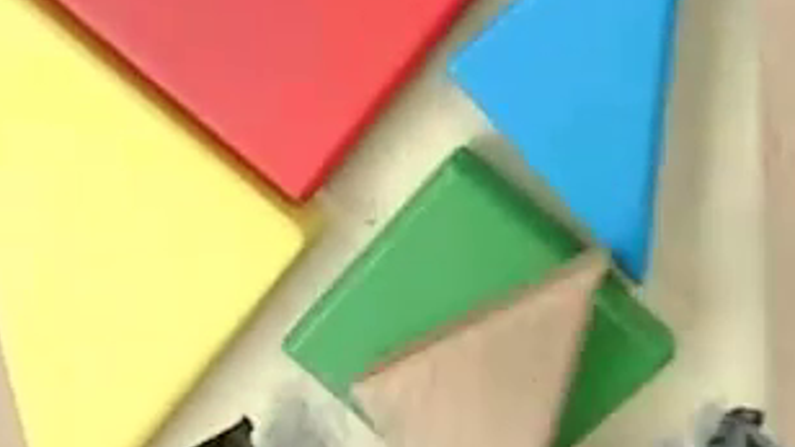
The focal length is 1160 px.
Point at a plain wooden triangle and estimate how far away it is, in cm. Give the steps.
Pixel: (491, 406)
Endpoints: (371, 370), (556, 430)
Size in the image = sqrt((556 - 371)^2 + (430 - 370)^2) = 194 px
Real size: about 2.3 cm
Distance = focal length * real size / size in the image = 1160 * 2.3 / 194 = 13.8 cm
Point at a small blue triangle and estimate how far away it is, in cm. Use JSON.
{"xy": [607, 58], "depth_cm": 12.7}
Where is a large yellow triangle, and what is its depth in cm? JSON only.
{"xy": [104, 213], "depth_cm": 15.4}
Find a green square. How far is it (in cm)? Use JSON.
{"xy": [452, 277], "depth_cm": 14.2}
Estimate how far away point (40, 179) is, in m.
0.155
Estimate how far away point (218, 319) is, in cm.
15.5
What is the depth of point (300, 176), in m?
0.143
